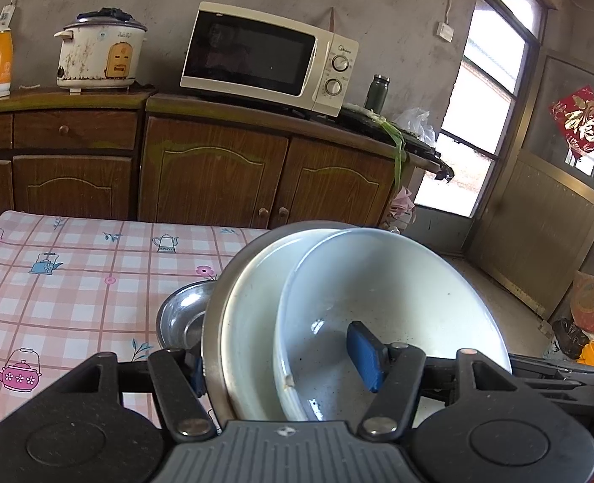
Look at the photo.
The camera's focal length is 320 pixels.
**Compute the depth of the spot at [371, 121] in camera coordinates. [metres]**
About 0.903 m from the camera.

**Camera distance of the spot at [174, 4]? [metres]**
0.868 m or so.

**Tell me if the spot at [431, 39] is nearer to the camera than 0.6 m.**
no

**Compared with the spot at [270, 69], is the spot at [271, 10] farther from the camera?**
yes

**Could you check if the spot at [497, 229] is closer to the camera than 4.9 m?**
yes

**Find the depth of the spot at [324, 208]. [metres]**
It's about 0.935 m away.

